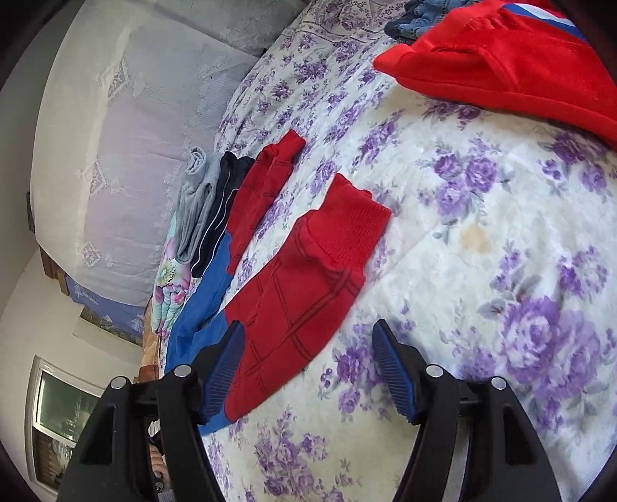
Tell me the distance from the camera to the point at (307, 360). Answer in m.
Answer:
0.148
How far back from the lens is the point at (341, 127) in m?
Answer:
0.253
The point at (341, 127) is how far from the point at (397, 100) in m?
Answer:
0.094
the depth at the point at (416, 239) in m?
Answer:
0.115
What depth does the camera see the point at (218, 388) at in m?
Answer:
0.077
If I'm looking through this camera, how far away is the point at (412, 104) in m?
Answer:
0.153
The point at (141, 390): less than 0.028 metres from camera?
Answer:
No.
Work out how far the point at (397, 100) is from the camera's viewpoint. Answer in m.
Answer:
0.171
